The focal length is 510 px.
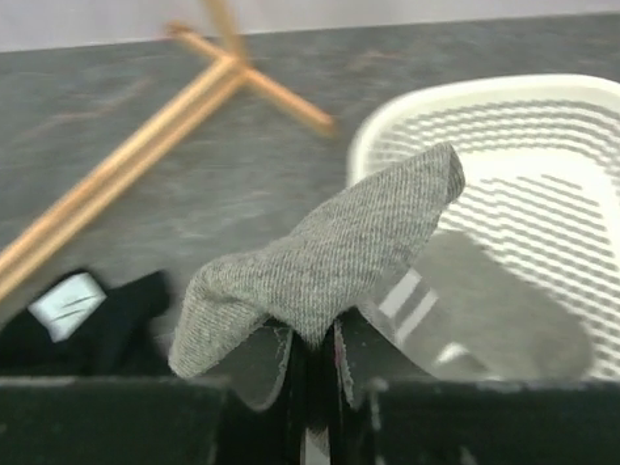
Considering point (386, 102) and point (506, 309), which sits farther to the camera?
point (386, 102)

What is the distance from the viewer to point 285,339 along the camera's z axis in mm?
95

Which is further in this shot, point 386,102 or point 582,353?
point 386,102

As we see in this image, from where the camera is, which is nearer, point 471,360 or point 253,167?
point 471,360

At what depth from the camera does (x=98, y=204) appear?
1.719 feet

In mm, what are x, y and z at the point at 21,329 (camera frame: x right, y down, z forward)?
(-261, 88, 472)

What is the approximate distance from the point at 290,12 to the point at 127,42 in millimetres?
222

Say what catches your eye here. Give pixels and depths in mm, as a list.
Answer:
- plain grey ribbed sock (327, 250): 109 mm

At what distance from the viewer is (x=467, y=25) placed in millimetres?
558

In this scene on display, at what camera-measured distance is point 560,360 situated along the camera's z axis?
37.0cm

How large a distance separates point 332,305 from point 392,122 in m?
0.336

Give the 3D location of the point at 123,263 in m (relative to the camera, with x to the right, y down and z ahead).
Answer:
(-0.181, 0.030, 0.505)

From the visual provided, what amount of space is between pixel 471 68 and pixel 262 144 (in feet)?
0.768

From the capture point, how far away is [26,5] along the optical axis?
63.0 cm

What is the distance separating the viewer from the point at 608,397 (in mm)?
33

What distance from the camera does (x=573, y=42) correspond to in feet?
1.706

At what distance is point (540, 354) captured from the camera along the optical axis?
375 mm

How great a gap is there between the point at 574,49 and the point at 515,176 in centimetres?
17.5
